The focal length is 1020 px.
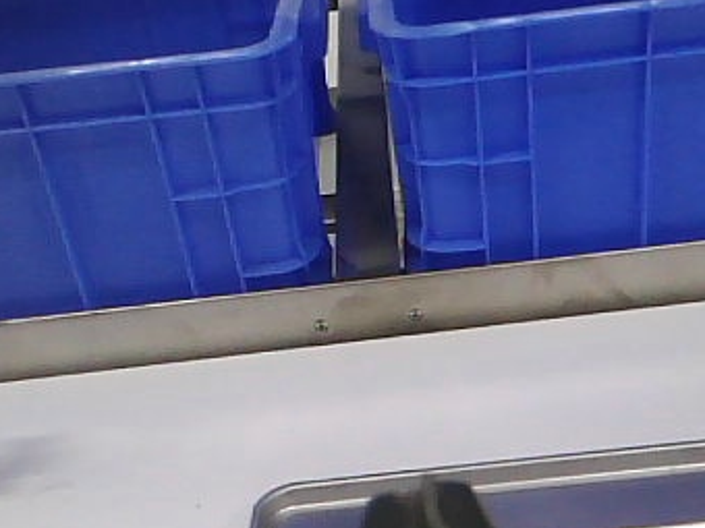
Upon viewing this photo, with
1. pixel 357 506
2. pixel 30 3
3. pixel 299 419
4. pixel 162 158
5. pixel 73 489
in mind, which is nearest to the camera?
pixel 357 506

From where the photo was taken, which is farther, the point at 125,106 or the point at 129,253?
the point at 129,253

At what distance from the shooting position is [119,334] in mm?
614

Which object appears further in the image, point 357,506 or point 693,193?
point 693,193

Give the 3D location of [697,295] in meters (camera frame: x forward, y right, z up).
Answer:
(0.601, 0.206, -0.019)

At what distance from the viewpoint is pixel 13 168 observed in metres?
0.57

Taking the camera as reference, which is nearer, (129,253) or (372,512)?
(372,512)

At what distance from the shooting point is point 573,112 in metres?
0.56

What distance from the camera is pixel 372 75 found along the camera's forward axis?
0.92 m

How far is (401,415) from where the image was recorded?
0.52 metres

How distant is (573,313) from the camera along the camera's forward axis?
0.61m

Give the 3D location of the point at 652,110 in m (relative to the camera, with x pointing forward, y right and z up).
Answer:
(0.556, 0.164, 0.084)

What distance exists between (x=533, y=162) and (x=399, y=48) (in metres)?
0.10

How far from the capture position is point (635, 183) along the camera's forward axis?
1.905ft

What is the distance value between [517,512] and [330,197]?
0.33 metres

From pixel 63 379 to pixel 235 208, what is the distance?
0.14 meters

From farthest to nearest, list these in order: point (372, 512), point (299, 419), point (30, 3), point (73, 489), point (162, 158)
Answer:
point (30, 3) > point (162, 158) > point (299, 419) > point (73, 489) > point (372, 512)

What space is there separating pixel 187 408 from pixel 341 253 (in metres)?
0.14

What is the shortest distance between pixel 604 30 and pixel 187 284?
0.908ft

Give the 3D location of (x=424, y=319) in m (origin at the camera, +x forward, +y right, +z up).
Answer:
(0.609, 0.043, -0.034)

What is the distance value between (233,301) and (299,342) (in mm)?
47

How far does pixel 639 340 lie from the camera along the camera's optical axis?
21.96 inches

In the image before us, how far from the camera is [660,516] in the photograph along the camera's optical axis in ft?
1.36
